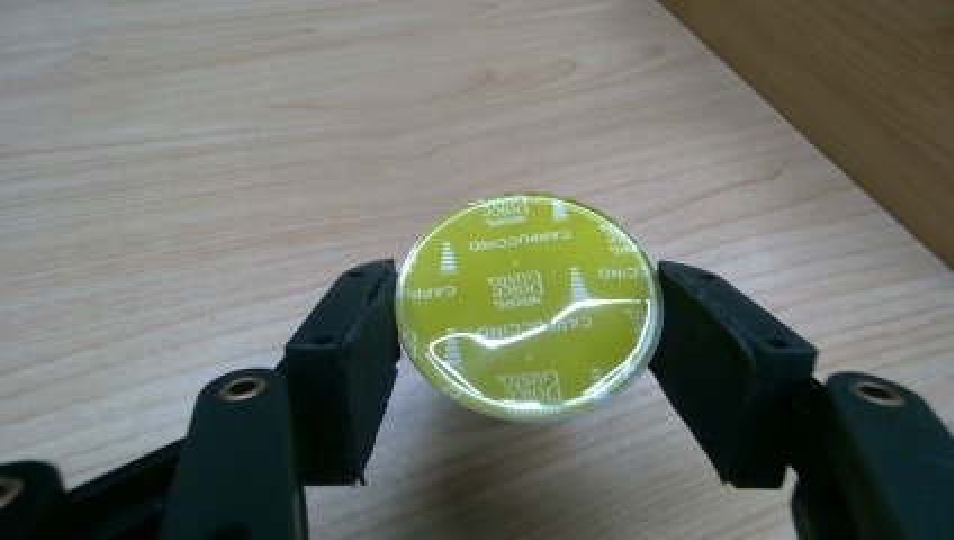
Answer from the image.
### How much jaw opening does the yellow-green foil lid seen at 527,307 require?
4.6 centimeters

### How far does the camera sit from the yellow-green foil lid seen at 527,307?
8.5 centimeters

